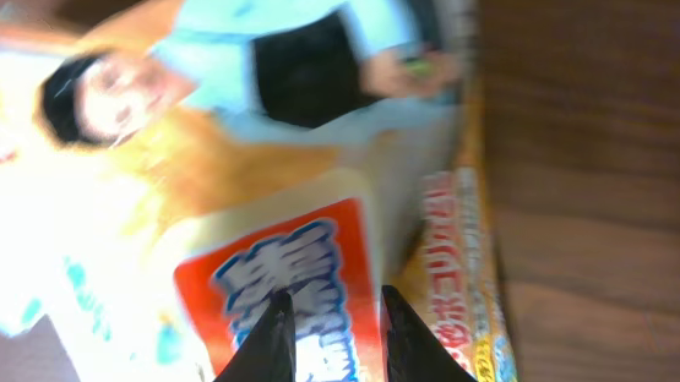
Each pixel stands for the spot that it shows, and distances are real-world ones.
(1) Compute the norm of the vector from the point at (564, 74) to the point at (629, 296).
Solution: 8.4 centimeters
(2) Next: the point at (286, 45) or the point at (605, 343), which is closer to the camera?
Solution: the point at (286, 45)
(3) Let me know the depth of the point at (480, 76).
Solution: 12.9 centimeters
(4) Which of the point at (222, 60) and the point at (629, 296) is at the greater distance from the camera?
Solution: the point at (629, 296)
